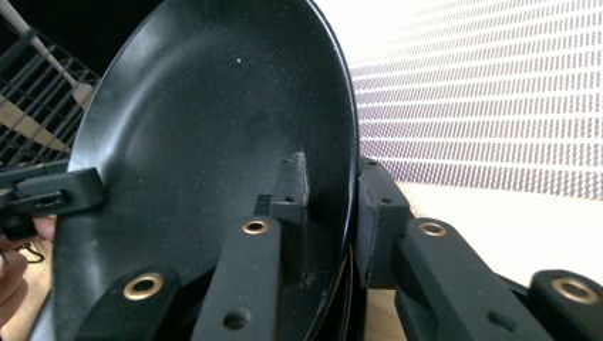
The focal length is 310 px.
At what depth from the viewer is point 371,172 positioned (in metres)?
0.09

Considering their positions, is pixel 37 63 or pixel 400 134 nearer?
pixel 400 134

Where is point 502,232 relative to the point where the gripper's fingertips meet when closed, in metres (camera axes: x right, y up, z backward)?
(0.070, -0.016, -0.007)

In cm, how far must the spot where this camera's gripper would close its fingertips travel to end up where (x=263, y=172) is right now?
5.2

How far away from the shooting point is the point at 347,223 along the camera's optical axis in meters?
0.09

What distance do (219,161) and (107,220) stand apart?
0.09 metres

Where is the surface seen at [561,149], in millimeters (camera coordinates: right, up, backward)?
(106, 9, -124)

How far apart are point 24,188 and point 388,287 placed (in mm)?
209

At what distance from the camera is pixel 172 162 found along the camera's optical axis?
0.648 feet

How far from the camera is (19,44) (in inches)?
11.19

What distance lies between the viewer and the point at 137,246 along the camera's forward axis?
0.19 metres

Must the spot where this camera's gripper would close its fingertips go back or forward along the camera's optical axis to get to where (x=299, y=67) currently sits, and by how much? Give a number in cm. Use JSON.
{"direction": "forward", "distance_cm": 2.8}

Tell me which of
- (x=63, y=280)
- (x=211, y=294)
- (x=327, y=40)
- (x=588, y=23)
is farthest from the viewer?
(x=63, y=280)

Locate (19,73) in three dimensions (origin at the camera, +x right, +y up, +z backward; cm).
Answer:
(-28.2, 9.9, -30.7)

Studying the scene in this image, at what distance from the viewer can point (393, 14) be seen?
0.23m

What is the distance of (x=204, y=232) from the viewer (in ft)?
0.56

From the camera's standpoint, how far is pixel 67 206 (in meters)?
0.19

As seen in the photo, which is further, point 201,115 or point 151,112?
point 151,112

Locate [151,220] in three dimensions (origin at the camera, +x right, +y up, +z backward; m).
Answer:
(-0.093, -0.031, -0.192)

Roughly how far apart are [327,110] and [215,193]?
0.09m

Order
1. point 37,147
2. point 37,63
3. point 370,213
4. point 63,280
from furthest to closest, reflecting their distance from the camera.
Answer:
point 37,147
point 37,63
point 63,280
point 370,213

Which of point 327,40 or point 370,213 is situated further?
point 327,40

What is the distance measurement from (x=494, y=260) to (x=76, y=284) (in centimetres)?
22.4

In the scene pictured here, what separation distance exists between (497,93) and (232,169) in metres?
0.14

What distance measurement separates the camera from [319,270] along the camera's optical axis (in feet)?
0.31

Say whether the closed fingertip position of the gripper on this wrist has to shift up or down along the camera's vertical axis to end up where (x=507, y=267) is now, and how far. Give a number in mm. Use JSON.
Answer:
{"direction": "down", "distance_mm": 27}

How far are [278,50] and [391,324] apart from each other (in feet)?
0.45
